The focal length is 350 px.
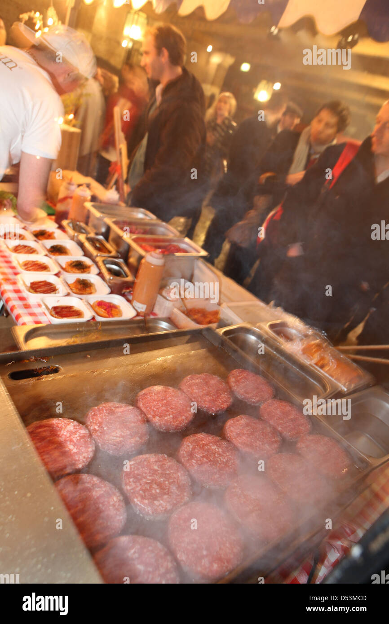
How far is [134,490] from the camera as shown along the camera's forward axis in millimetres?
1445

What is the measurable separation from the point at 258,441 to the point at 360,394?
1036 mm

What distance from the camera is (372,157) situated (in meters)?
3.88

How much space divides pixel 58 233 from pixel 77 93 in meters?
4.19

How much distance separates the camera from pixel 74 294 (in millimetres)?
2697

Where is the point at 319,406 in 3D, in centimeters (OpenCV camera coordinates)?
(79, 60, 221)

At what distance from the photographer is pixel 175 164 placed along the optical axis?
4.78 meters

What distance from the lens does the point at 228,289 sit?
132 inches

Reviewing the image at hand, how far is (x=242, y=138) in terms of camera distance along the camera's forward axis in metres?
5.95

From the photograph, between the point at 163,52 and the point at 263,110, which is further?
the point at 263,110

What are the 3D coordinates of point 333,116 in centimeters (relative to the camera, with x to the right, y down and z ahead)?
(198, -279, 502)

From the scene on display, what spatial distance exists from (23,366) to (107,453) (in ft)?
1.91

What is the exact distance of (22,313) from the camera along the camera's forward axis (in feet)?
7.59

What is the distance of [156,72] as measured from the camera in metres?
4.99

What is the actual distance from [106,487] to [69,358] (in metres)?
0.72

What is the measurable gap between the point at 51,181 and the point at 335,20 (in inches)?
133

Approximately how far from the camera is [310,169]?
447cm

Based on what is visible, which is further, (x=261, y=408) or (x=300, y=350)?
(x=300, y=350)

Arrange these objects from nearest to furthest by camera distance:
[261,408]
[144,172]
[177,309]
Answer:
[261,408] → [177,309] → [144,172]

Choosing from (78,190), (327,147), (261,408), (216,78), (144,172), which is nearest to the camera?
(261,408)

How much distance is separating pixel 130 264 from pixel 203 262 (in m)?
0.70

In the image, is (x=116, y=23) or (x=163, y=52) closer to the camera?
(x=163, y=52)

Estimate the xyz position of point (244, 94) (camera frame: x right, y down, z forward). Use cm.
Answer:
(94, -412, 666)
